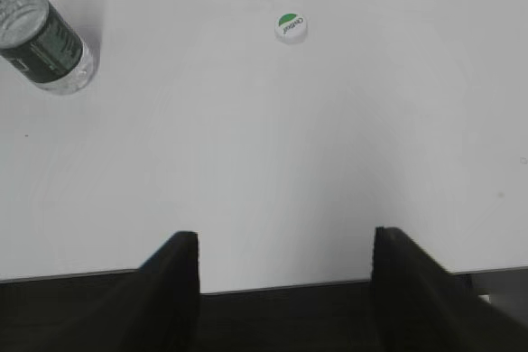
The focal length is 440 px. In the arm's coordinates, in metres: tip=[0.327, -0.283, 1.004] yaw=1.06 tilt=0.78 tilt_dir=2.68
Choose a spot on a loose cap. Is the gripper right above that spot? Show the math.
Loose cap: pixel (291, 29)
Going straight down, the gripper lands at: (296, 308)
Offset right in the picture ≈ -0.001 m
Offset up in the picture ≈ 0.255 m
Picture right, in the arm's axes = (cos(yaw), sin(yaw)) = (cos(1.06), sin(1.06)) = (0.489, 0.872)
Picture up, in the arm's axes = (-sin(yaw), cos(yaw)) = (-0.872, 0.489)
Move = offset right × picture right + offset up × picture up = -0.001 × (0.489, 0.872) + 0.255 × (-0.872, 0.489) = (-0.223, 0.124) m
New position = tip + move = (0.327, -0.283) + (-0.223, 0.124) = (0.104, -0.159) m
Distance to move = √((-0.223)² + 0.124²) = 0.255 m
Lined up (within 0.02 m)? 0.255 ≥ 0.02, so no
